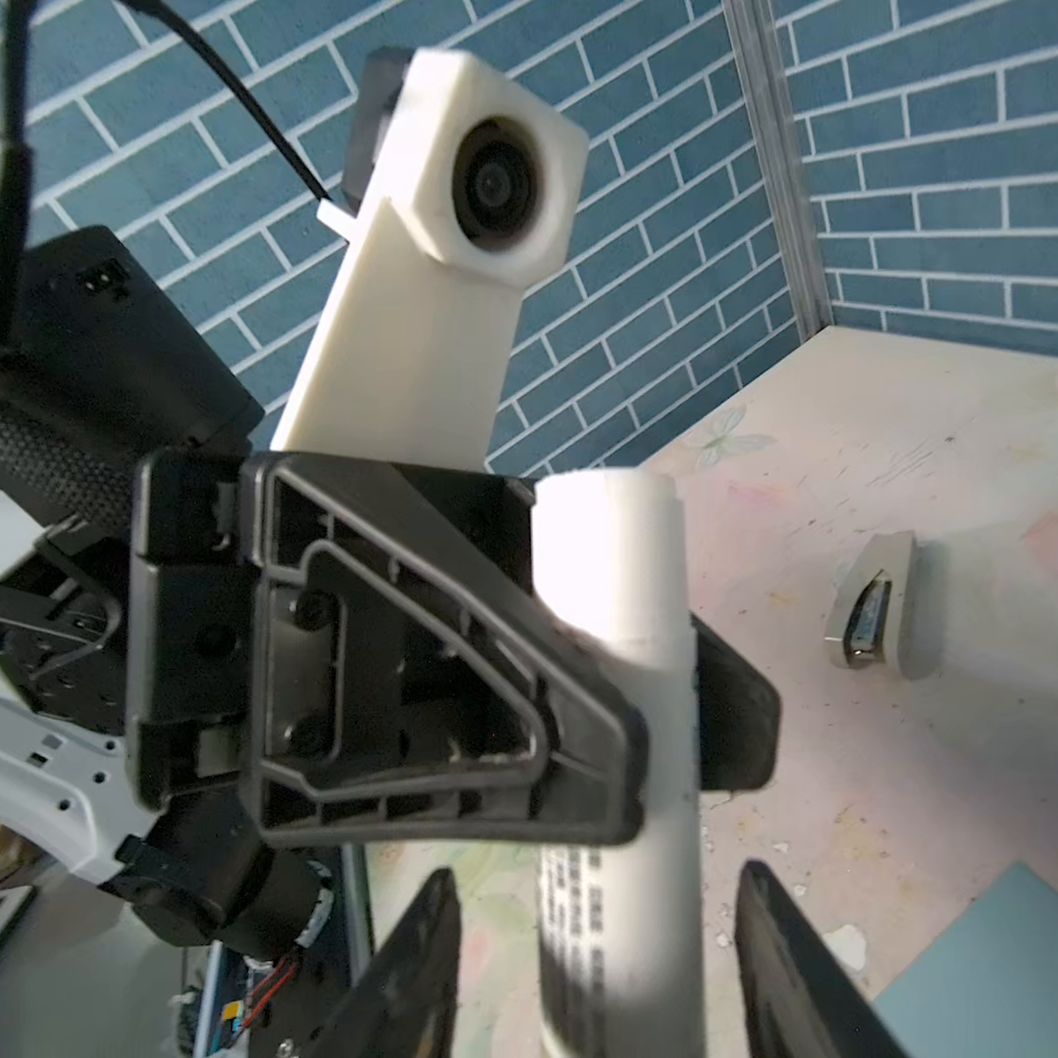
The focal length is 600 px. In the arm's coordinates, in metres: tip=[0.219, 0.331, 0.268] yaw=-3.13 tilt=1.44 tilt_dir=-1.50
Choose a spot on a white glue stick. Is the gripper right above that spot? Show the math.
White glue stick: pixel (618, 897)
Where the gripper would land: (583, 895)
Gap right in the image ≈ 0.012 m
Gap up in the image ≈ -0.010 m
Image right, in the arm's axes = (cos(yaw), sin(yaw)) = (cos(-3.13), sin(-3.13)) = (-1.000, -0.012)
Image up, in the arm's axes = (-sin(yaw), cos(yaw)) = (0.012, -1.000)
Move = gap right · image right + gap up · image up = 0.012 · (-1.000, -0.012) + (-0.010) · (0.012, -1.000) = (-0.012, 0.010) m
Goal = tip + move = (0.219, 0.331) + (-0.012, 0.010) = (0.207, 0.341) m
Distance to move = √((-0.012)² + 0.010²) = 0.016 m
Lined up (within 0.02 m)? 0.016 < 0.02, so yes
